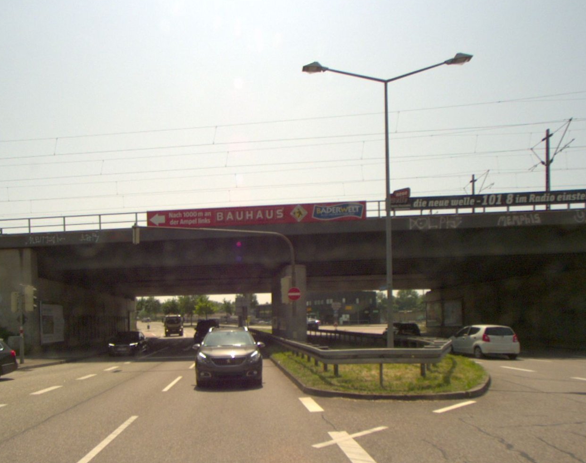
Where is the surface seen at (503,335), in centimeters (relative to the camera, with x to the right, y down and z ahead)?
(799, 408, 1729)

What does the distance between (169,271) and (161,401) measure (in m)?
19.3

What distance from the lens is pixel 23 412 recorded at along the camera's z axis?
7.70 meters

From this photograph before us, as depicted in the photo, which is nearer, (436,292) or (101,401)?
(101,401)

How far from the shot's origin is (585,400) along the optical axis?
31.0 feet

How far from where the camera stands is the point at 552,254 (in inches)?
1027

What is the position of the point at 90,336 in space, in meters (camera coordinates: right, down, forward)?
(-16.79, 8.30, 32.63)

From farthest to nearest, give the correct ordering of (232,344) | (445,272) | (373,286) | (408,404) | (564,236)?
(373,286) → (445,272) → (564,236) → (232,344) → (408,404)

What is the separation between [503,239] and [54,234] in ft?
83.5

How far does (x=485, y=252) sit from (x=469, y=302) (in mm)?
17212

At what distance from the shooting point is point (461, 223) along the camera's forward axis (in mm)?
24164

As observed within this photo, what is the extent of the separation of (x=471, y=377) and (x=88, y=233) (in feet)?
68.9

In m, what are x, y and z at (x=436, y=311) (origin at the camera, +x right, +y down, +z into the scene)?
(15.43, 8.95, 48.84)

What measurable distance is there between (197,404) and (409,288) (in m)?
43.1

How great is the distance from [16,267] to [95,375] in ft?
44.0

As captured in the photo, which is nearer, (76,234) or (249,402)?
(249,402)

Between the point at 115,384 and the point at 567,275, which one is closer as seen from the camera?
the point at 115,384

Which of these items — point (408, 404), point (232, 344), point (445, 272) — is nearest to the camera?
point (408, 404)

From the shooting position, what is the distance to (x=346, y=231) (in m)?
24.0

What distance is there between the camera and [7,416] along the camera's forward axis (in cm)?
722

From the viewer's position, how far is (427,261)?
1062 inches

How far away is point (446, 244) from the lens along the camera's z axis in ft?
86.0

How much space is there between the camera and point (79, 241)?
2368cm
